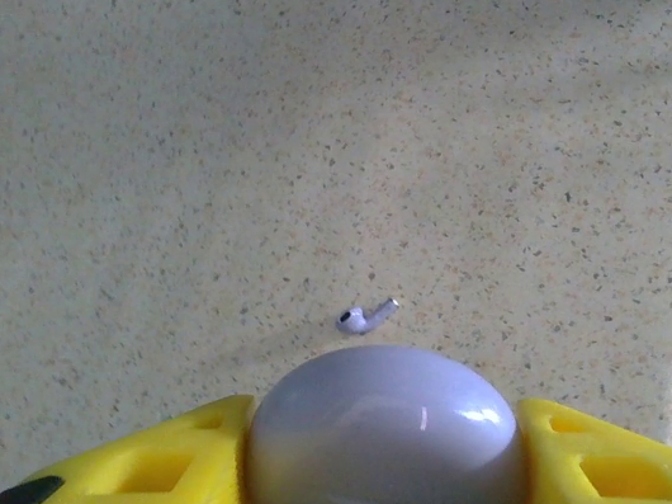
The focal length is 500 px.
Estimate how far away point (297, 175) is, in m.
0.287
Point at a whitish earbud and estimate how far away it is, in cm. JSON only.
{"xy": [359, 321], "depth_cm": 25.2}
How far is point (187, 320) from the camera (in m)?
0.280
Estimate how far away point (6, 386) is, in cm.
29.1
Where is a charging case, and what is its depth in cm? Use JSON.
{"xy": [387, 457], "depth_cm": 6.9}
